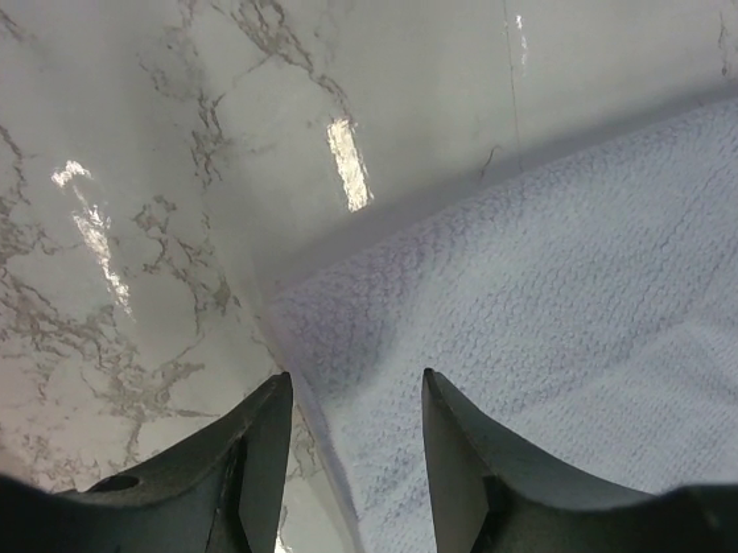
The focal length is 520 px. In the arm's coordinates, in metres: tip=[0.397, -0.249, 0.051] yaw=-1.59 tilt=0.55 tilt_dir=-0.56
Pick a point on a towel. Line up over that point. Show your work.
Towel: pixel (592, 297)
Where the gripper would land: (332, 346)
Error right in the picture ≈ 0.107 m
Error up in the picture ≈ 0.002 m
Picture right, in the arm's axes = (cos(yaw), sin(yaw)) = (cos(-1.59), sin(-1.59)) = (-0.019, -1.000)
Picture up, in the arm's axes = (-sin(yaw), cos(yaw)) = (1.000, -0.019)
Move = error right * picture right + error up * picture up = 0.107 * (-0.019, -1.000) + 0.002 * (1.000, -0.019) = (0.000, -0.107) m
Target = tip + move = (0.397, -0.249) + (0.000, -0.107) = (0.397, -0.356) m
Length of the move = sqrt(0.000^2 + (-0.107)^2) = 0.107 m
Lined up already (within 0.02 m)? 0.107 >= 0.02, so no
